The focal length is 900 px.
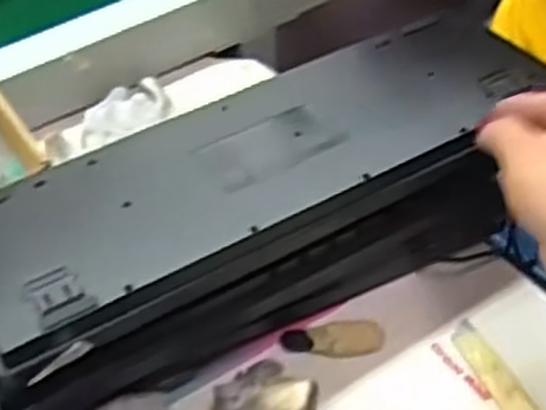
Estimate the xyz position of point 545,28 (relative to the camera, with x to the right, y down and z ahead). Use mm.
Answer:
(257, -166, 893)

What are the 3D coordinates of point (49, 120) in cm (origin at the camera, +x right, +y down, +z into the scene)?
(-18.7, -6.9, 74.3)

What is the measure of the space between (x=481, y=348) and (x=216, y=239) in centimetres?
20.5

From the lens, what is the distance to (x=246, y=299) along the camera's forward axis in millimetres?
578

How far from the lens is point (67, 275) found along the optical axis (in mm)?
511

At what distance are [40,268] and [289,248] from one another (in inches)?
5.98

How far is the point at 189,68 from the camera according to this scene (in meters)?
0.838

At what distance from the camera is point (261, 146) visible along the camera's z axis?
59.9cm

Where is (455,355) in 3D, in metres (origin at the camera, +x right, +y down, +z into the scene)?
(0.120, 0.102, 0.609)

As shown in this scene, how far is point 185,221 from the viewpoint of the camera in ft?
1.792

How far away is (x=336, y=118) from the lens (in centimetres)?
62.3

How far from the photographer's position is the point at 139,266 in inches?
20.44

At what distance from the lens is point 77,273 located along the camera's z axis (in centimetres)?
51.3

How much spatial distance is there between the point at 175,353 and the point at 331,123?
0.188 metres

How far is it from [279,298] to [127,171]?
13.1 cm

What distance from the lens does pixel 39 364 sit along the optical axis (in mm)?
488

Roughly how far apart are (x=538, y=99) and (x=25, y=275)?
1.029 feet

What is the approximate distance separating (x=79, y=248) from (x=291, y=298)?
154mm
